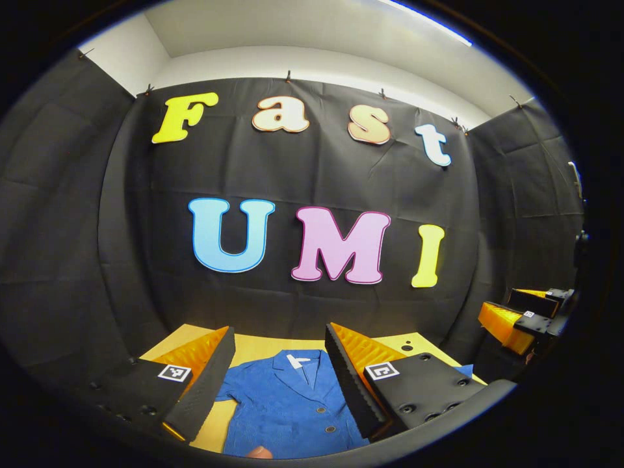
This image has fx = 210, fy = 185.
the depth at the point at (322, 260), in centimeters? Somewhere near 77.9 centimeters.
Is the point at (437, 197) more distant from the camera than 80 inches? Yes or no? no
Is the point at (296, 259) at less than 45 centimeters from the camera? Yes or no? no
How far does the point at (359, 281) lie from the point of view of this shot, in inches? 31.3 inches or so.
